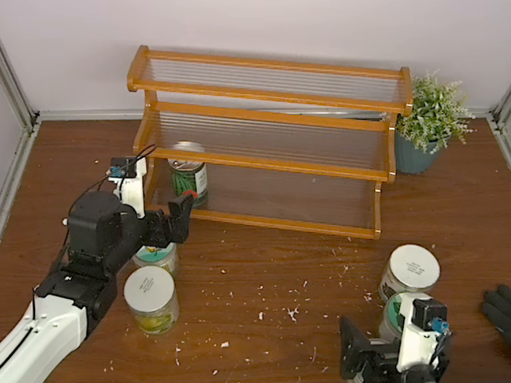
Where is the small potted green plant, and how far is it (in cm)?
(439, 118), 98.1 cm
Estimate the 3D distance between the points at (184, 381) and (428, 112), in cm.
67.9
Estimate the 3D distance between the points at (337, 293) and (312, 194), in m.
0.245
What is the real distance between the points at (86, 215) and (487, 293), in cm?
73.4
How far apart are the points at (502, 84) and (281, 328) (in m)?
0.794
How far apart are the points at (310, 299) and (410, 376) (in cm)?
34.8
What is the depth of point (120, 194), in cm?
72.0
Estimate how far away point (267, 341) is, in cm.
88.0
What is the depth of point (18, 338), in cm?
52.4
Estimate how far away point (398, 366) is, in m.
0.598
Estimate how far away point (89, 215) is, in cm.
62.5
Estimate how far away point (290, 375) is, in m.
0.846
